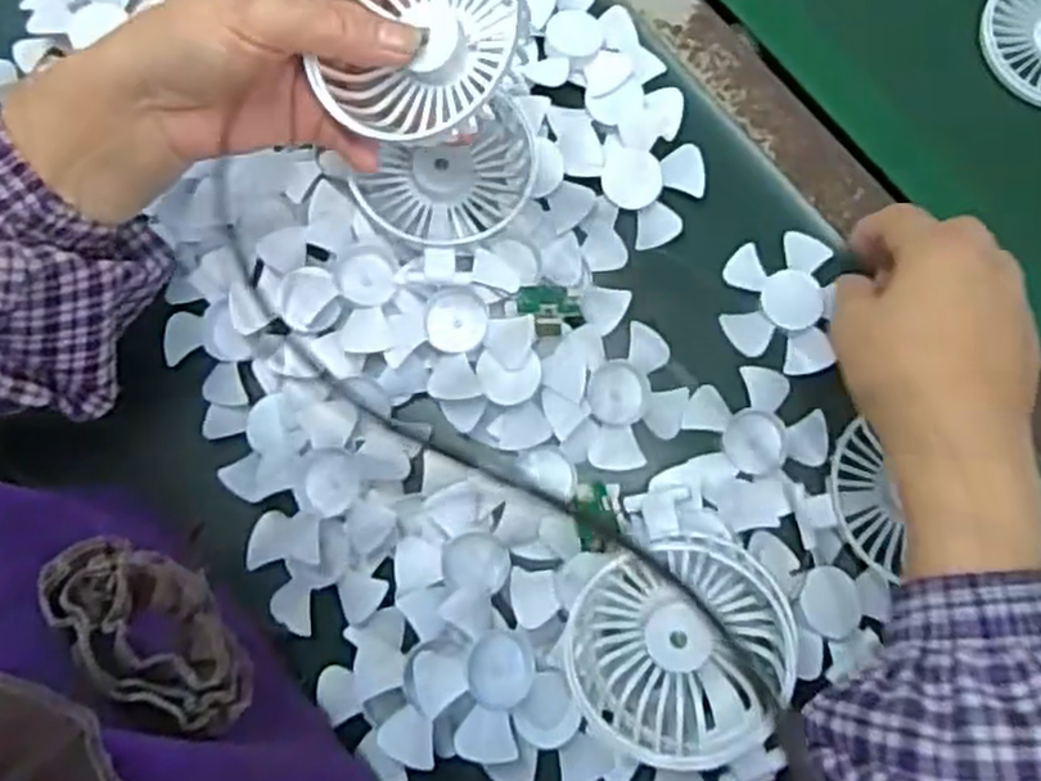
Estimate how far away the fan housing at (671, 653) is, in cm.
38.5
